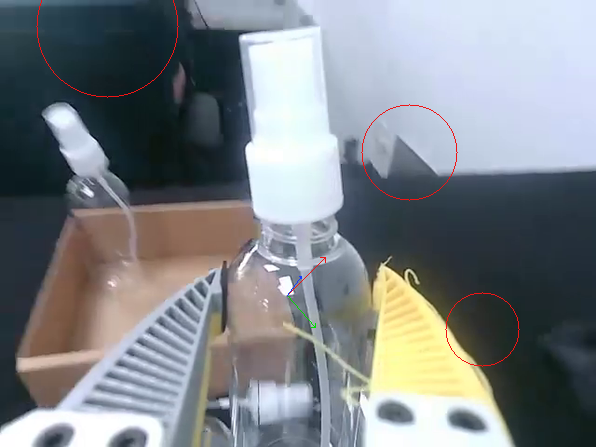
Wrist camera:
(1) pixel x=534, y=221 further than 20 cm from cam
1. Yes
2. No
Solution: 1
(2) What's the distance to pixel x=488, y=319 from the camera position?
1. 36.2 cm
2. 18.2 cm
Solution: 1
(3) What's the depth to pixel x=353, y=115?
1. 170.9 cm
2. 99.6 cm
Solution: 1
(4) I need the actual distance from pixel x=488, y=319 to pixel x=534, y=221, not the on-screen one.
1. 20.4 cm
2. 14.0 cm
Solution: 1
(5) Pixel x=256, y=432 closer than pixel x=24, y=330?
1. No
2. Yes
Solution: 2
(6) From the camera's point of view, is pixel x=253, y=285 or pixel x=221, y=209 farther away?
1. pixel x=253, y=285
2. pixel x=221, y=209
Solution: 2
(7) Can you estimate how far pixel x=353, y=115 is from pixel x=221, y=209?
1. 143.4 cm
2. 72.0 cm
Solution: 1
